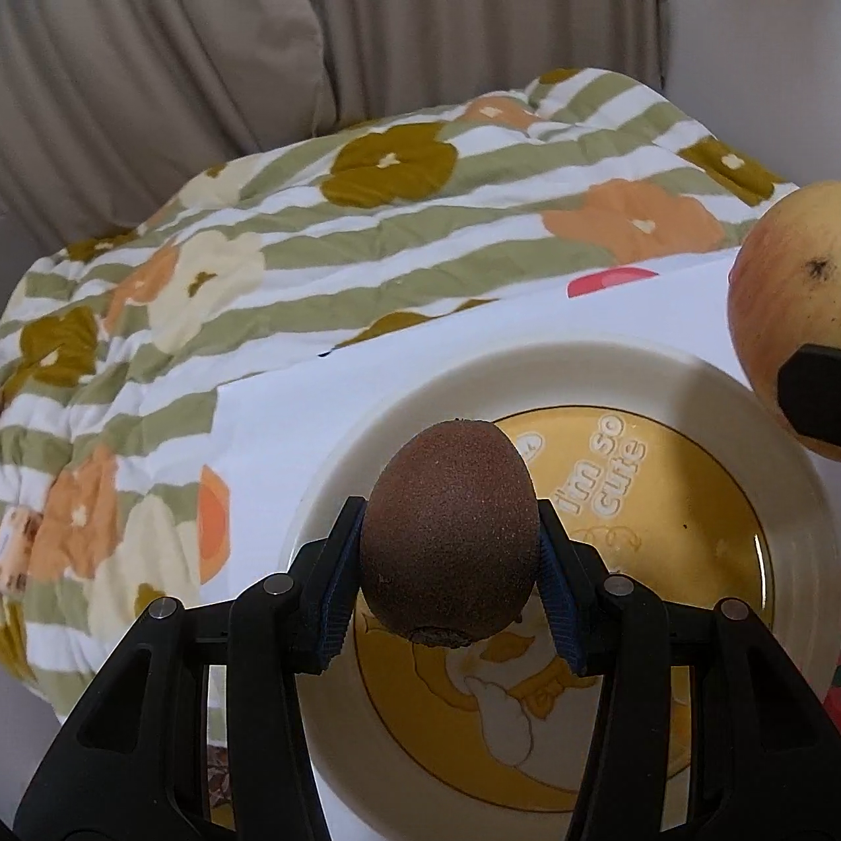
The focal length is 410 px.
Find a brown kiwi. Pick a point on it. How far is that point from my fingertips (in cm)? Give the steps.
Where the fingertips would meet: at (448, 511), depth ≈ 13.1 cm
Brown kiwi: at (447, 549), depth ≈ 8.4 cm
Ahead = object depth − fingertip depth = 8.4 − 13.1 = -4.7 cm
Right of the fingertips ≈ 0.0 cm
Down from the fingertips ≈ -0.3 cm
Total distance = √(ahead² + right² + down²) = √((-4.7)² + 0.0² + (-0.3)²) = 4.7 cm
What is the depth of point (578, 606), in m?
0.07
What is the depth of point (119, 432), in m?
0.46
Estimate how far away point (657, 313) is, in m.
0.19
